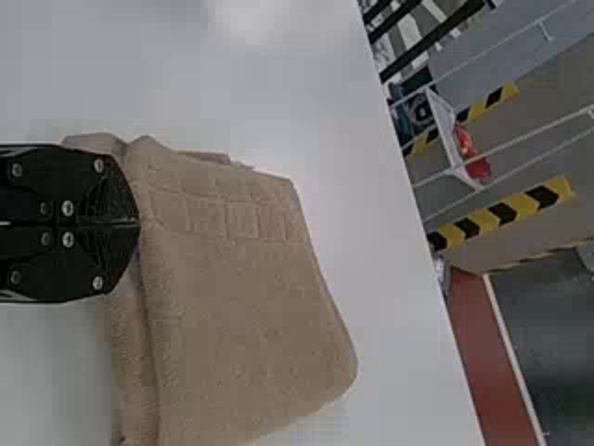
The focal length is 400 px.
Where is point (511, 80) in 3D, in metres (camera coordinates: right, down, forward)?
(1.147, -0.764, 2.218)

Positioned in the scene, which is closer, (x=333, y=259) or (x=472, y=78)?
(x=333, y=259)

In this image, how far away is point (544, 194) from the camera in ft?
6.410

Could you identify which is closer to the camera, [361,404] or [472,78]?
[361,404]

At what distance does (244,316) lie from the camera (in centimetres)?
29.7

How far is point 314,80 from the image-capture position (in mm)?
571

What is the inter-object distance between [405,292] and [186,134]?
0.316 meters

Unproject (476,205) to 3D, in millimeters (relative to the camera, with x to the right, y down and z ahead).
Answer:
(932, -93, 2159)

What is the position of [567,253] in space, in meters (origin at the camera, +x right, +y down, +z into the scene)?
(3.371, 0.383, 5.220)

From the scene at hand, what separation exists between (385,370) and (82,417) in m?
0.287

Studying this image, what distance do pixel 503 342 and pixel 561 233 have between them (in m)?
0.847

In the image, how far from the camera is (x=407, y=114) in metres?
2.667

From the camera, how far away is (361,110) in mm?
628

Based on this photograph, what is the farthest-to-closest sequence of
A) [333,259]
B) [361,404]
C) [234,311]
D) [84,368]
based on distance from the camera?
[333,259]
[361,404]
[234,311]
[84,368]

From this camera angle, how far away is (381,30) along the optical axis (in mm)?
2292

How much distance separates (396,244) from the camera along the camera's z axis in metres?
0.528

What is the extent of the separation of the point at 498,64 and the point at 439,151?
1.845ft

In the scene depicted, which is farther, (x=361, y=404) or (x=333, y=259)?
(x=333, y=259)

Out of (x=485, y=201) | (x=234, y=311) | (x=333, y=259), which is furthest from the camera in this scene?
(x=485, y=201)

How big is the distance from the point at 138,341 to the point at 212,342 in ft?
0.161

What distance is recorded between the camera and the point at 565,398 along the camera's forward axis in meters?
3.068

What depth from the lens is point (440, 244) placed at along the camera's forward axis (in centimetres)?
231.7

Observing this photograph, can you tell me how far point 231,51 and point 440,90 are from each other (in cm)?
238.1
